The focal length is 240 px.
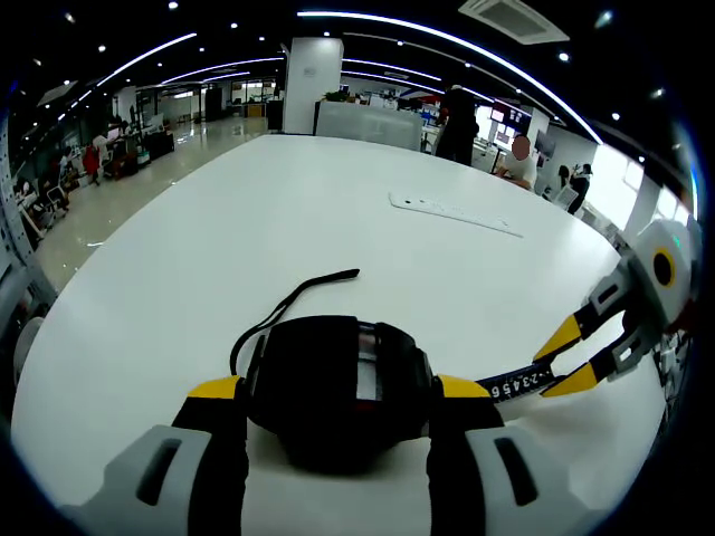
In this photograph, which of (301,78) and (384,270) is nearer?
(384,270)

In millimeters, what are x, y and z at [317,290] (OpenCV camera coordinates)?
(-26, 16, 221)

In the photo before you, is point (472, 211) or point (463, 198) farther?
point (463, 198)

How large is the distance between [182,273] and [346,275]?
0.179m

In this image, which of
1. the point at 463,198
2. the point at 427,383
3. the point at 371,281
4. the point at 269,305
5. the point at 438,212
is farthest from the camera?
the point at 463,198

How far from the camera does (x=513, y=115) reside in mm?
3630

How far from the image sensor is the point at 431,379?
0.323 feet

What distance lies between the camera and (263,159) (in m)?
0.538

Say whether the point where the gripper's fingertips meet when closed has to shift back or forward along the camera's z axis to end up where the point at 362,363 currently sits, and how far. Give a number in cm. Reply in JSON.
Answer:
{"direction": "back", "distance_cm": 2.9}

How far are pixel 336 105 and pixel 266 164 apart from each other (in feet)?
1.967

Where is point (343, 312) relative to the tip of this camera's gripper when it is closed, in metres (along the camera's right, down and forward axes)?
(-0.005, -0.025, 0.090)

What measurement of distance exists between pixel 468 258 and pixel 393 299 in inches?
6.00

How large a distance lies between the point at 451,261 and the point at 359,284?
0.137 metres

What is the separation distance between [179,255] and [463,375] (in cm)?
32.4

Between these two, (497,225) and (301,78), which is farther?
(301,78)

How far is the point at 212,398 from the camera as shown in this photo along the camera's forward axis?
0.252 feet

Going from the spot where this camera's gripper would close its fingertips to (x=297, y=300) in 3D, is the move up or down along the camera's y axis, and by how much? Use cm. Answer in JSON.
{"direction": "up", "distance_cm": 3.5}

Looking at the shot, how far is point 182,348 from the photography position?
0.153 metres

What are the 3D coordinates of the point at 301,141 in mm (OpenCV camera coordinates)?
(-159, -482, 749)

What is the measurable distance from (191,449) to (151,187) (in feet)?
10.533

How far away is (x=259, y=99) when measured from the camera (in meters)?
4.173

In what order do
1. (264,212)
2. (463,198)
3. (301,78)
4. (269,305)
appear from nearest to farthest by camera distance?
(269,305), (264,212), (463,198), (301,78)

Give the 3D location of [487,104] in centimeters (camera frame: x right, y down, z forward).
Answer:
(340.1, -405.6, 376.0)

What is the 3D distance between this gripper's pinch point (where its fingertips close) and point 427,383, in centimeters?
4.2

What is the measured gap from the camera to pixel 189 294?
0.195 metres

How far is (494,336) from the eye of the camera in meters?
0.199

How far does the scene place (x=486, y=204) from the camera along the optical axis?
1.632 ft
